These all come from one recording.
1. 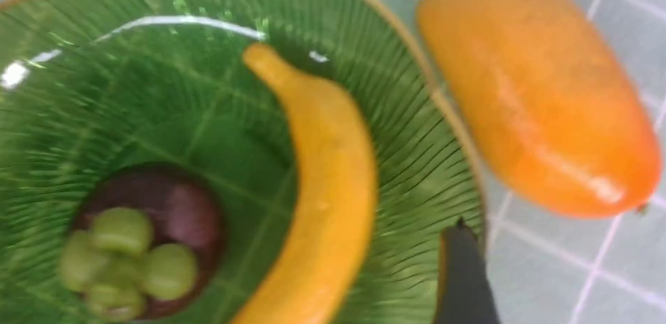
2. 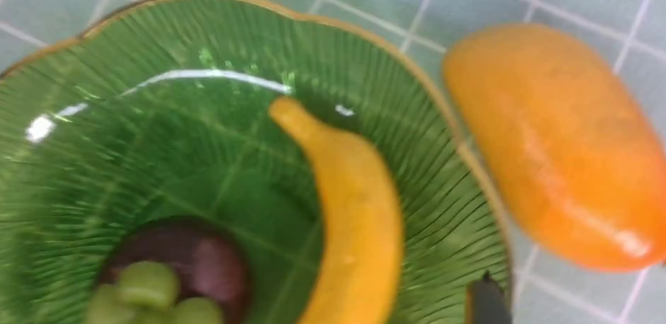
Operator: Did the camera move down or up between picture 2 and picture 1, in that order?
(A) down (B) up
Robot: (A)
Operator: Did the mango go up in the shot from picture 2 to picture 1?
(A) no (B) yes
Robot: (B)
